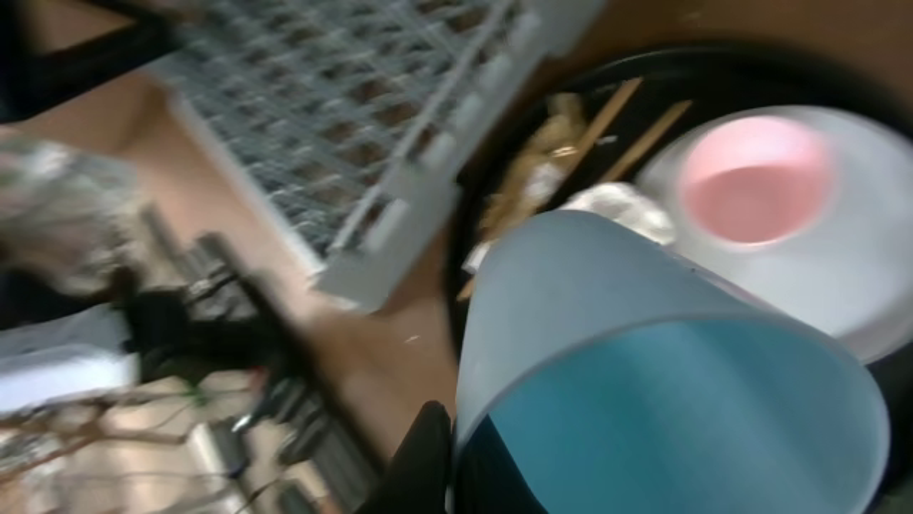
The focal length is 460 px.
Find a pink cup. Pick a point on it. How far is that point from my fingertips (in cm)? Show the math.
Where the fingertips would meet: at (451, 426), depth ≈ 9.5 cm
Pink cup: at (756, 180), depth ≈ 26.7 cm
Forward = object depth − fingertip depth = 26.7 − 9.5 = 17.2 cm
Right of the fingertips ≈ 17.7 cm
Down from the fingertips ≈ -7.8 cm
Distance = √(forward² + right² + down²) = √(17.2² + 17.7² + (-7.8)²) = 25.9 cm
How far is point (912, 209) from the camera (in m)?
0.287
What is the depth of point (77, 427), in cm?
155.6
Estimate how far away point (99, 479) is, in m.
2.073
